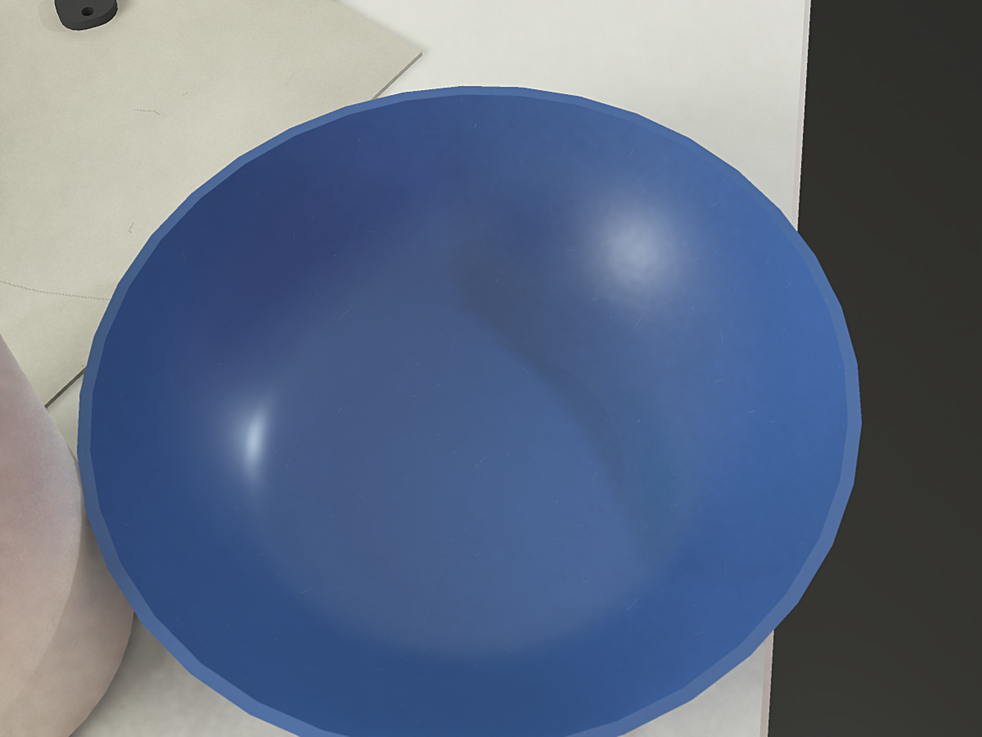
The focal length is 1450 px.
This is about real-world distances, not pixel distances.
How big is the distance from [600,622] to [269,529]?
0.08m

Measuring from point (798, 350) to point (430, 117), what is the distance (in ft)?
0.37

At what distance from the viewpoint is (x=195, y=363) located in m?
0.36

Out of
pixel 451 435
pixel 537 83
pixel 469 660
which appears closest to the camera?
pixel 469 660

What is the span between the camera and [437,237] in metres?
0.39

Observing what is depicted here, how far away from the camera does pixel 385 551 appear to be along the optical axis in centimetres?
36.0

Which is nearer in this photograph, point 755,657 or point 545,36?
point 755,657

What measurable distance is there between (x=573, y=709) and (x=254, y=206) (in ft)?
0.50

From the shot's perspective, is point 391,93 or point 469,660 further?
point 391,93

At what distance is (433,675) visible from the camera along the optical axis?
1.097ft

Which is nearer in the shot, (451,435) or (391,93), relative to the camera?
(451,435)

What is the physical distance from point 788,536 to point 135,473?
0.15 meters

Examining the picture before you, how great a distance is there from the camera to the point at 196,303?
1.202 feet

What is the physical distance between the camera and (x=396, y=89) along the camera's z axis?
0.44 m

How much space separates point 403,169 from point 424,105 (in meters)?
0.02

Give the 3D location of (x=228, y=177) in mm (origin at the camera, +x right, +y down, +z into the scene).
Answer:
(-66, -48, 366)

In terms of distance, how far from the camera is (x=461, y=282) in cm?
39.4

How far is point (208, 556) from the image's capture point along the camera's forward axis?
1.118ft

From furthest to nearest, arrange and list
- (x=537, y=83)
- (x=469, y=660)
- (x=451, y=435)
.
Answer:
(x=537, y=83)
(x=451, y=435)
(x=469, y=660)

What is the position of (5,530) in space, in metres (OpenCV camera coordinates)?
(-0.093, 0.031, 0.280)

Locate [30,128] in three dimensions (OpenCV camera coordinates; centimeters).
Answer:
(-13.9, -7.3, 44.0)

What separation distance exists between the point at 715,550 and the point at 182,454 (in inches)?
5.13

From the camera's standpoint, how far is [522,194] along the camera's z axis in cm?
38.8
